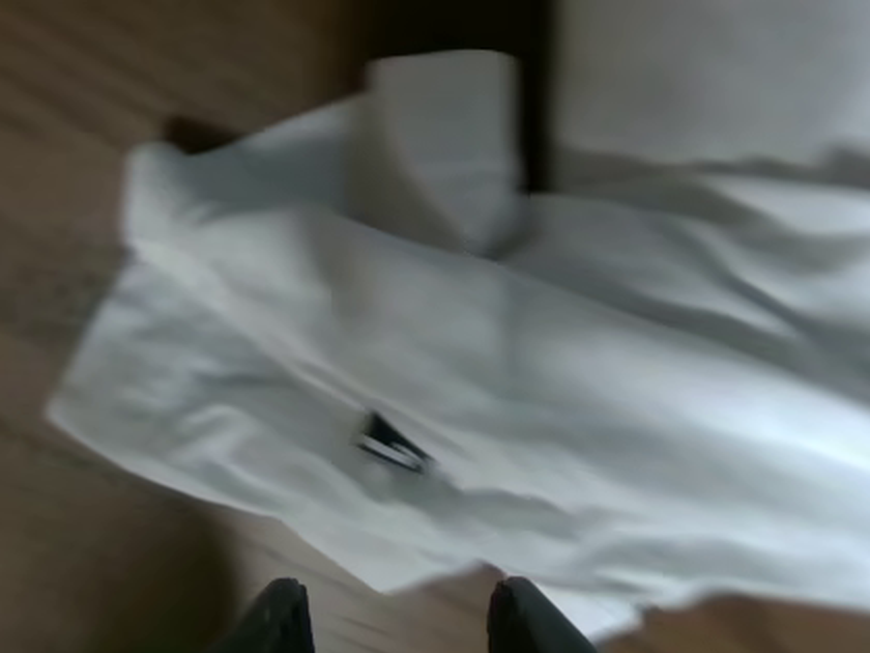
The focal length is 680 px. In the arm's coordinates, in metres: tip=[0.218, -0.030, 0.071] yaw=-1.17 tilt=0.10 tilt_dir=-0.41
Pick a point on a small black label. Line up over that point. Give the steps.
Small black label: at (382, 442)
Going straight down, the gripper lands at: (377, 404)
Offset right in the image ≈ 0.001 m
Offset up in the image ≈ -0.012 m
Image right, in the arm's axes = (cos(yaw), sin(yaw)) = (cos(-1.17), sin(-1.17)) = (0.390, -0.921)
Image up, in the arm's axes = (-sin(yaw), cos(yaw)) = (0.921, 0.390)
Move = offset right × image right + offset up × image up = 0.001 × (0.390, -0.921) + (-0.012) × (0.921, 0.390) = (-0.011, -0.006) m
Goal = tip + move = (0.218, -0.030) + (-0.011, -0.006) = (0.207, -0.036) m
Distance to move = √((-0.011)² + (-0.006)²) = 0.013 m
Lined up before the move (within 0.02 m)? 0.013 < 0.02, so yes
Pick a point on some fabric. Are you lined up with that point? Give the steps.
Fabric: at (721, 396)
Going straight down, the gripper lands at: (377, 404)
Offset right in the image ≈ 0.084 m
Offset up in the image ≈ 0.001 m
Image right, in the arm's axes = (cos(yaw), sin(yaw)) = (cos(-1.17), sin(-1.17)) = (0.390, -0.921)
Image up, in the arm's axes = (-sin(yaw), cos(yaw)) = (0.921, 0.390)
Move = offset right × image right + offset up × image up = 0.084 × (0.390, -0.921) + 0.001 × (0.921, 0.390) = (0.034, -0.077) m
Goal = tip + move = (0.218, -0.030) + (0.034, -0.077) = (0.252, -0.107) m
Distance to move = √(0.034² + (-0.077)²) = 0.084 m
Lined up (within 0.02 m)? 0.084 ≥ 0.02, so no
